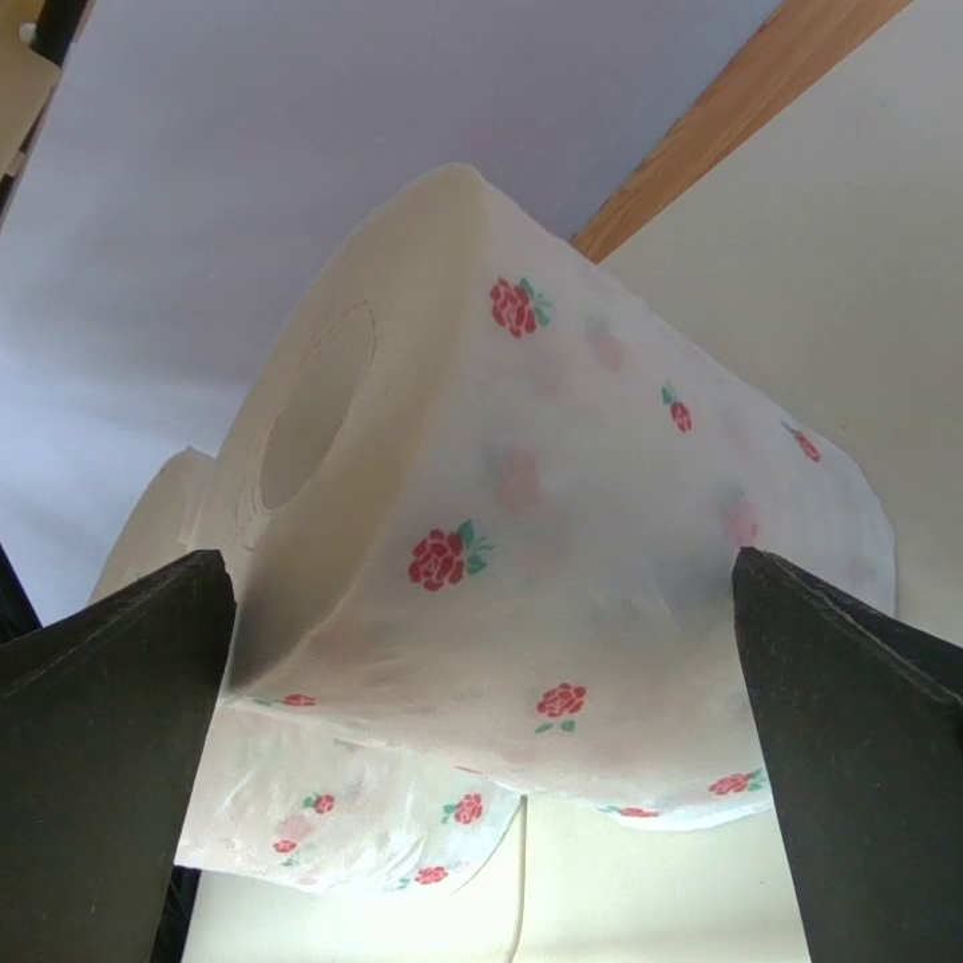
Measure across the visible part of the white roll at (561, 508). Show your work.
True size: about 8.4 cm
Endpoints: (411, 749), (673, 331)
Apparent size = sqrt((673 - 411)^2 + (749 - 331)^2) = 493 px
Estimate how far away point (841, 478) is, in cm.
17.7
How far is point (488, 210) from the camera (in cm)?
13.0
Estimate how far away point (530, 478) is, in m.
0.122
